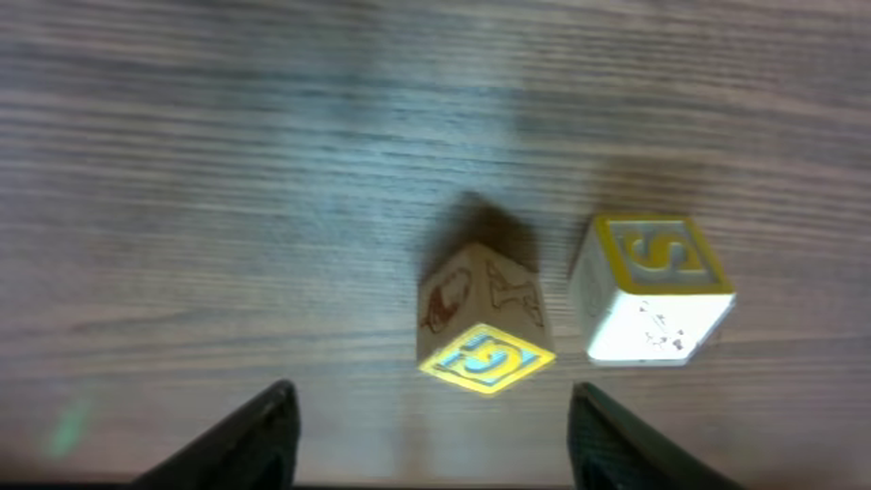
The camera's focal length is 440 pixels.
Q: A gripper sweeps horizontally across the image from the left edge to the right edge. Which does it pass first, the yellow-faced block seen at [485, 345] or the cream number block seen at [651, 293]?
(A) the yellow-faced block
(B) the cream number block
A: A
Q: Should someone push the cream number block seen at [651, 293] rightward, as the camera sees it, to bring it within the gripper's reach?
(A) yes
(B) no
A: B
